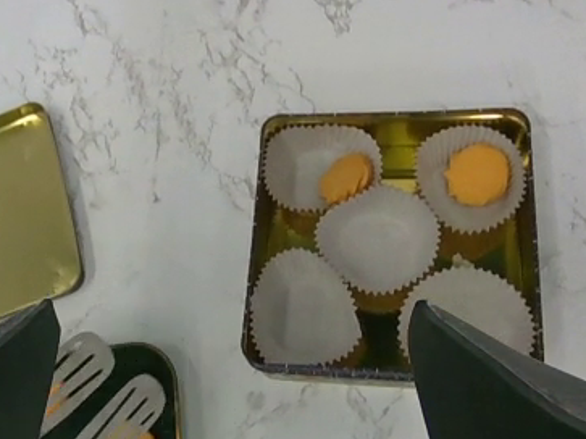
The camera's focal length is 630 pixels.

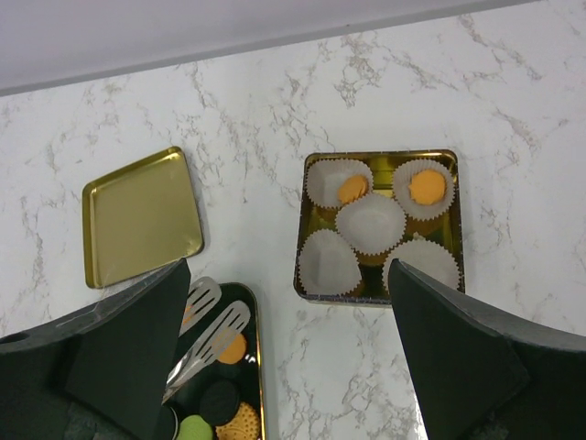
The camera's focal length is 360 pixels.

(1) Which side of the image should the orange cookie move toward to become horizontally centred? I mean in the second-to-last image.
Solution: left
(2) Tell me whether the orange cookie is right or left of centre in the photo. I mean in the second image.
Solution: right
